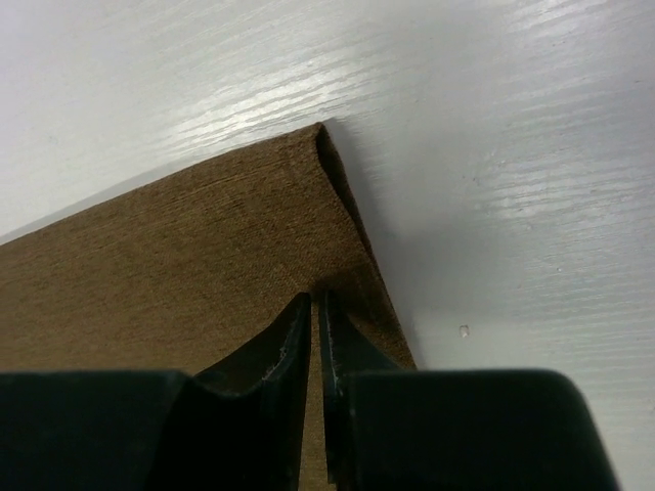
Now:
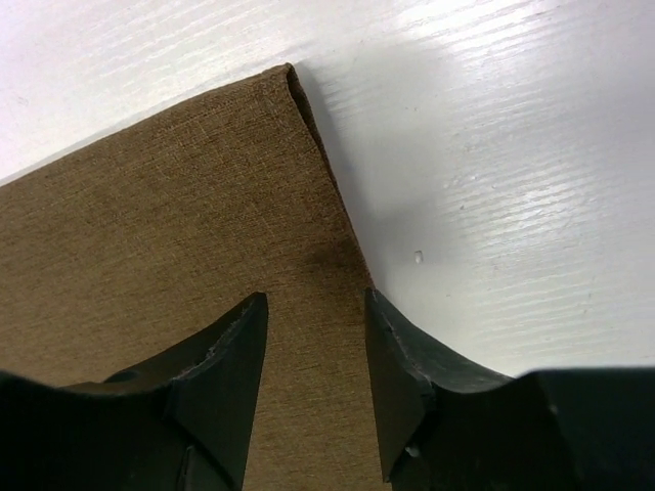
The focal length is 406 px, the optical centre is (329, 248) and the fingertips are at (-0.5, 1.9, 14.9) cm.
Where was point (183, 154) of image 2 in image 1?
[206, 218]
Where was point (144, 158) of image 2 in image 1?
[166, 219]
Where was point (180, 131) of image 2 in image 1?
[203, 195]
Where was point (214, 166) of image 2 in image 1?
[239, 229]
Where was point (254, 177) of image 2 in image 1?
[282, 241]
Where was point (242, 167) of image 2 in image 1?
[268, 231]
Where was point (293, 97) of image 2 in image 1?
[323, 167]
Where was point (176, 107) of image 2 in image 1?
[197, 169]
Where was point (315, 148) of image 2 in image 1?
[348, 219]
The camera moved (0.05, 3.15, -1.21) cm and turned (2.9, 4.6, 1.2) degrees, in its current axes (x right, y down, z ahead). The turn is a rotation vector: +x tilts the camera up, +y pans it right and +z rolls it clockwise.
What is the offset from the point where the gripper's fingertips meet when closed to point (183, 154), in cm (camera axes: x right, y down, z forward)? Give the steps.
In image 1: (206, 218)
Lens distortion: small
Corrected for the turn = (206, 218) rotated by (-2.9, -4.6, -1.2) degrees = (169, 241)
Disparity in y = 241 - 154 = 87 px
Pixels from centre = 241 - 248 = -7 px
Depth = (focal length * move down - pixels from centre * move ahead) / disparity = (406 * 3.15 - (-7) * (-1.21)) / 87 = (1278.9 - 8.47) / 87 = 1270.43 / 87 = 14.6 cm
Right of the camera = (x - centre x) * depth / focal length = (183 - 329) * 14.6 / 406 = -5.3 cm
Down from the camera = (y - centre y) * depth / focal length = (154 - 248) * 14.6 / 406 = -3.4 cm
Offset = (right, down, depth) - fingertips = (-5.3, -3.4, 14.6) - (-0.5, 1.9, 14.9) = (-4.8, -5.3, -0.3) cm
Would the fingertips close on that exact spot? no
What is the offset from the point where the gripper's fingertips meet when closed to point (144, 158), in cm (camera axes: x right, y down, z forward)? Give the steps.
In image 1: (166, 219)
Lens distortion: small
Corrected for the turn = (166, 219) rotated by (-2.9, -4.6, -1.2) degrees = (127, 243)
Disparity in y = 243 - 158 = 85 px
Pixels from centre = 243 - 248 = -5 px
Depth = (focal length * move down - pixels from centre * move ahead) / disparity = (406 * 3.15 - (-5) * (-1.21)) / 85 = (1278.9 - 6.05) / 85 = 1272.85 / 85 = 15.0 cm
Right of the camera = (x - centre x) * depth / focal length = (144 - 329) * 15.0 / 406 = -6.8 cm
Down from the camera = (y - centre y) * depth / focal length = (158 - 248) * 15.0 / 406 = -3.3 cm
Offset = (right, down, depth) - fingertips = (-6.8, -3.3, 15.0) - (-0.5, 1.9, 14.9) = (-6.3, -5.2, 0.1) cm
Would the fingertips close on that exact spot? no
